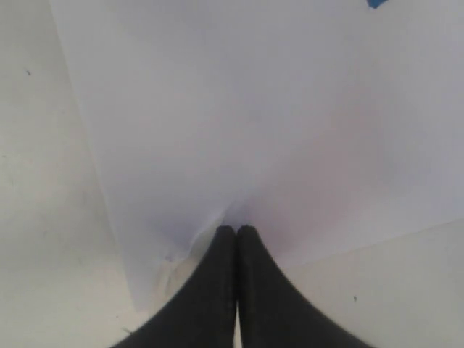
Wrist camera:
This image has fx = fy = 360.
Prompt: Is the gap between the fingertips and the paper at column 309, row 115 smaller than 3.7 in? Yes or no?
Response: Yes.

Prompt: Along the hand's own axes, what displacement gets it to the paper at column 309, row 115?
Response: Right 1.0 in, up 1.7 in, forward 0.8 in.

